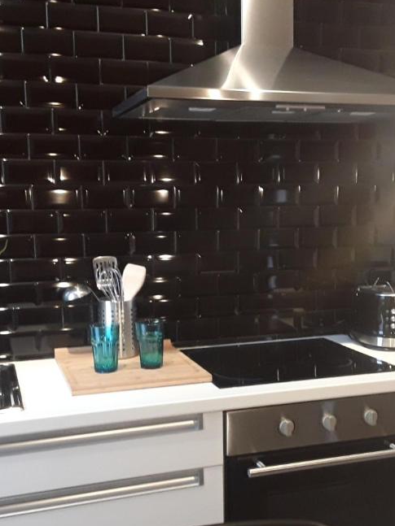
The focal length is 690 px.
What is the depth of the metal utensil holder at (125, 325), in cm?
212.7
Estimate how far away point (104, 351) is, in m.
1.962
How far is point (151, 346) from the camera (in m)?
2.004
